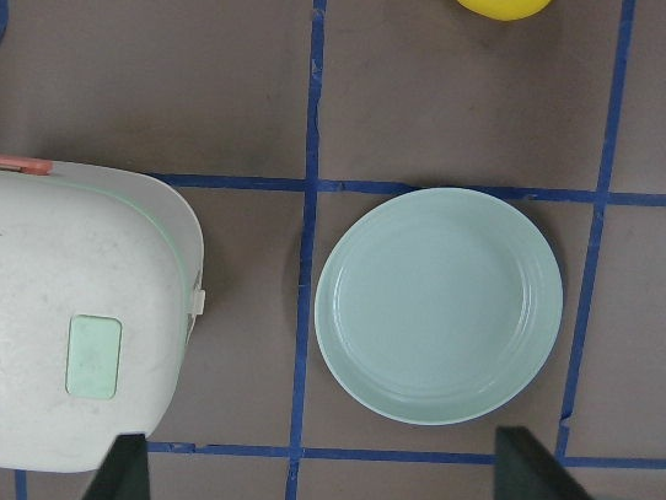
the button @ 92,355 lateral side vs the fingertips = left
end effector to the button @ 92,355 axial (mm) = 137
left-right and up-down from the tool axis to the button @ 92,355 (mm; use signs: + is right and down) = (-108, 20)
